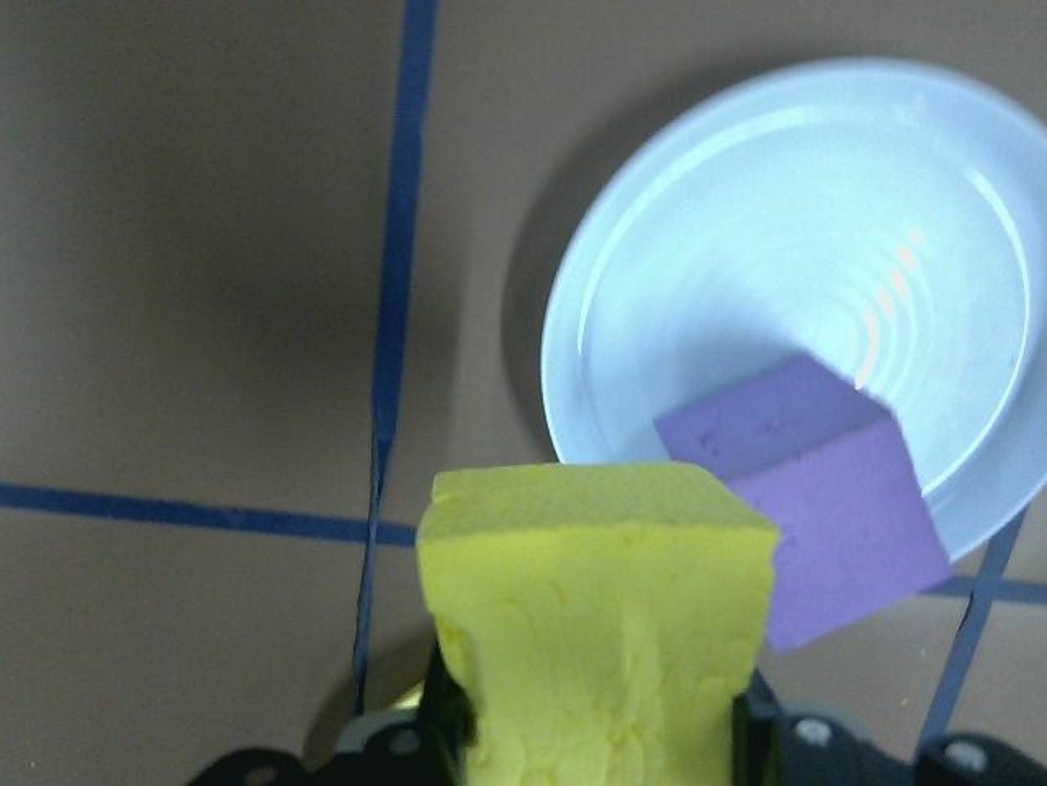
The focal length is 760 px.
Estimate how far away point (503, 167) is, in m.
0.244
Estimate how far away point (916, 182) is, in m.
0.246
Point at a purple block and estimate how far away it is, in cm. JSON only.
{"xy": [810, 492], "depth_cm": 21.5}
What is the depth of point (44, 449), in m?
0.268
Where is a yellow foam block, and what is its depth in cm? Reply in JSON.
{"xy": [597, 623], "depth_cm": 12.5}
